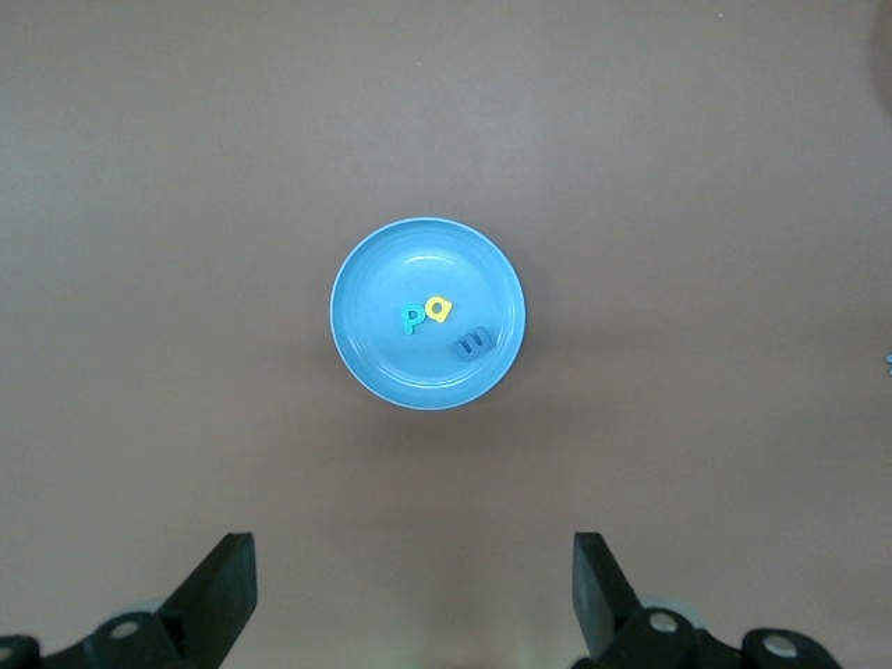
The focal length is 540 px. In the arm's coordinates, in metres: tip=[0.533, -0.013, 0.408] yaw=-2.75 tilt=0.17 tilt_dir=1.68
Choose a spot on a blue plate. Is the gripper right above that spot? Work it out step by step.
Blue plate: at (428, 312)
Where the gripper would land: (458, 303)
Gap right in the image ≈ -0.031 m
Gap up in the image ≈ -0.009 m
Image right, in the arm's axes = (cos(yaw), sin(yaw)) = (cos(-2.75), sin(-2.75)) = (-0.924, -0.382)
Image up, in the arm's axes = (-sin(yaw), cos(yaw)) = (0.382, -0.924)
Move = gap right * image right + gap up * image up = -0.031 * (-0.924, -0.382) + (-0.009) * (0.382, -0.924) = (0.025, 0.020) m
New position = tip + move = (0.533, -0.013) + (0.025, 0.020) = (0.558, 0.007) m
Length of the move = sqrt(0.025^2 + 0.020^2) = 0.032 m
Lined up (within 0.02 m)? 0.032 >= 0.02, so no
